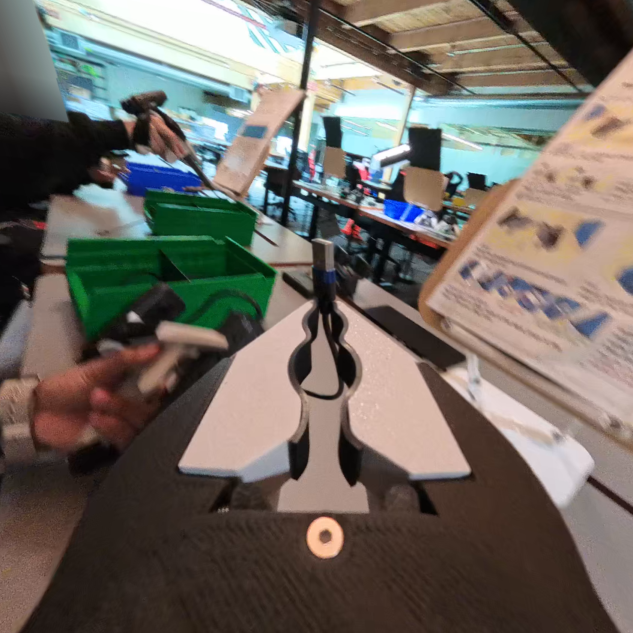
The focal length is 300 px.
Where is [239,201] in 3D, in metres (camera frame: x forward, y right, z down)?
(1.163, -0.280, -0.429)

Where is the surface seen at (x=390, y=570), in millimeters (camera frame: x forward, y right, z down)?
(44, 12, 39)

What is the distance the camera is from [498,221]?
0.403 m

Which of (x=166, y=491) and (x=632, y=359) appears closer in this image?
(x=166, y=491)

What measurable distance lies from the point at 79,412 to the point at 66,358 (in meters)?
0.208

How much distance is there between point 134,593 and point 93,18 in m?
7.193

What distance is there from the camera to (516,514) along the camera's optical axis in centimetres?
5.4

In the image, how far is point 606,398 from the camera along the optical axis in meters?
0.276

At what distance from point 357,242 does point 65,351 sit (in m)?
4.346

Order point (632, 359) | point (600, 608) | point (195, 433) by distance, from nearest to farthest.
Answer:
point (600, 608) → point (195, 433) → point (632, 359)

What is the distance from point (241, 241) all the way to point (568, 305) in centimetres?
84.6

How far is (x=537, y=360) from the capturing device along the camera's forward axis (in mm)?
317

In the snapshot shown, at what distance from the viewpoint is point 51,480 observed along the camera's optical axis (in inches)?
10.96

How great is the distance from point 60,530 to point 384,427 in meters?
0.319

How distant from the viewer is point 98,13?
4.699 meters

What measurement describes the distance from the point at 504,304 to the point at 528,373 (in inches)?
3.40

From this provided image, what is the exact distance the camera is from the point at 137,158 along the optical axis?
6.693 ft

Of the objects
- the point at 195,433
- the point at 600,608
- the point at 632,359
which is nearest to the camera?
the point at 600,608

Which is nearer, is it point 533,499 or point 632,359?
point 533,499

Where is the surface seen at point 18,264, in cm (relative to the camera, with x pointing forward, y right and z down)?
(82.6, -77.2, -13.3)

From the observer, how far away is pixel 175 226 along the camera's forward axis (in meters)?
0.846

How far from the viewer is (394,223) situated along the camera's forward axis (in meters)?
2.135
